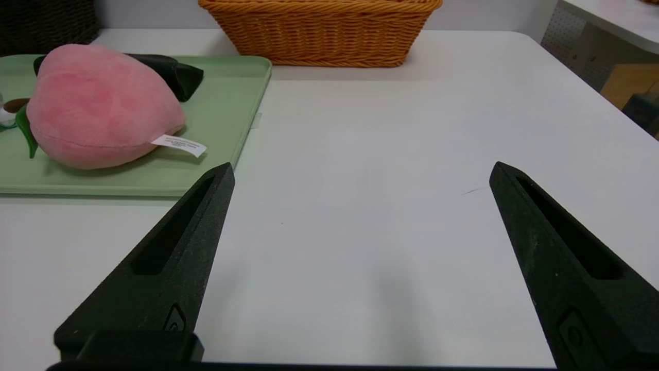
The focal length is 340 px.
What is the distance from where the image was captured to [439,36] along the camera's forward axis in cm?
53.5

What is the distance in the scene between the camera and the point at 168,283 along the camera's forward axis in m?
0.072

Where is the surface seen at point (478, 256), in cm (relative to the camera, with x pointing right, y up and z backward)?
(9.7, -4.6, -22.1)

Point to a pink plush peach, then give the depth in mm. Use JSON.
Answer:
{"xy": [100, 105], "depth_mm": 243}

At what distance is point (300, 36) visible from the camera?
1.368 feet

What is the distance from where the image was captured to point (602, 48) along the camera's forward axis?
76.3 cm

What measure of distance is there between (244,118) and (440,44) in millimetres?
343

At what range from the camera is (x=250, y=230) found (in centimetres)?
23.7

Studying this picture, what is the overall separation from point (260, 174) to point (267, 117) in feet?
0.300

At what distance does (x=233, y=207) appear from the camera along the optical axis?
0.253 metres

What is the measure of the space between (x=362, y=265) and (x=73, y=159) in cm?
23.0

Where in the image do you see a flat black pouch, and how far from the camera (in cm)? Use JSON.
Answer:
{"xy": [175, 74], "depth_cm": 35.6}

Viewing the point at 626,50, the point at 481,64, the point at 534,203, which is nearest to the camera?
the point at 534,203

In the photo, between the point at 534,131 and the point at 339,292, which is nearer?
the point at 339,292

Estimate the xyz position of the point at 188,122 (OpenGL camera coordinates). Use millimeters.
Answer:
(-145, 66, -337)

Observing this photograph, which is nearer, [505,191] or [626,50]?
[505,191]

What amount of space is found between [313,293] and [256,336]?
0.039 meters

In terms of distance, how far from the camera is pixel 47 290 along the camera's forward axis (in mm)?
201

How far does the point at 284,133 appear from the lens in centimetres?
32.7
